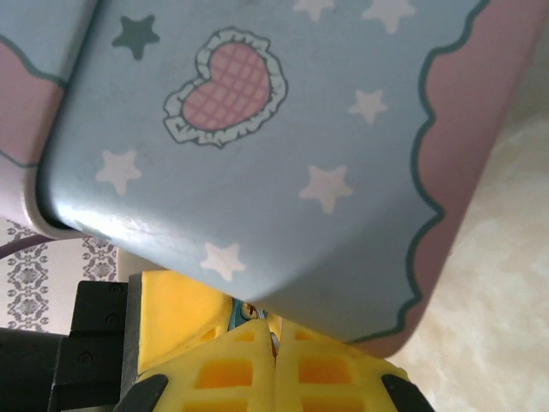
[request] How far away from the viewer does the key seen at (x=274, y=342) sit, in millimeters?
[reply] I'd estimate 78 millimeters.
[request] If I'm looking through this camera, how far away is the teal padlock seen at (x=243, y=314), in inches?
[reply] 4.1 inches or so.
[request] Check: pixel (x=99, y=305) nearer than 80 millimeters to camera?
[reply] No
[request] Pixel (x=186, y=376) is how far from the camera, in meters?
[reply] Close to 0.064 meters.
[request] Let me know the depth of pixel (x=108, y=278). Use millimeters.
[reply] Close to 685 millimeters.
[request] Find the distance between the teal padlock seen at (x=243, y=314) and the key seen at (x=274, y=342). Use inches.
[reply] roughly 1.1 inches
